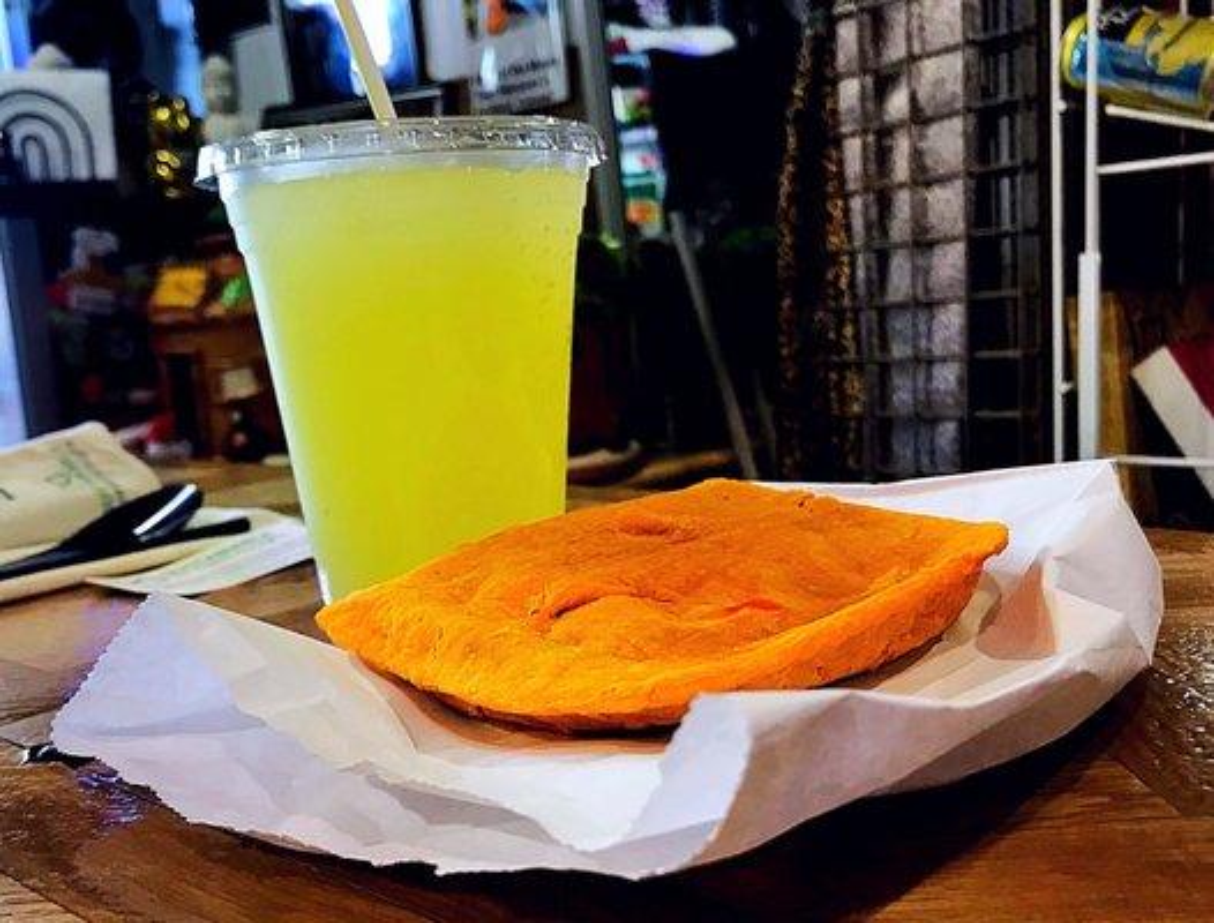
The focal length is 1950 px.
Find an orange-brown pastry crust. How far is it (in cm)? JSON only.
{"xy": [665, 605], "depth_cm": 41.8}
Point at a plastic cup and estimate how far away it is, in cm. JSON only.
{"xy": [411, 321], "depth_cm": 51.2}
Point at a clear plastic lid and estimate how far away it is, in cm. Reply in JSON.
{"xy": [400, 144], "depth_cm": 49.9}
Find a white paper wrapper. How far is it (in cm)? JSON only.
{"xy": [626, 797], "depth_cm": 37.2}
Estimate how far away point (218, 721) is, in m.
0.411
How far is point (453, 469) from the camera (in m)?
0.520
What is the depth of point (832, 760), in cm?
35.6
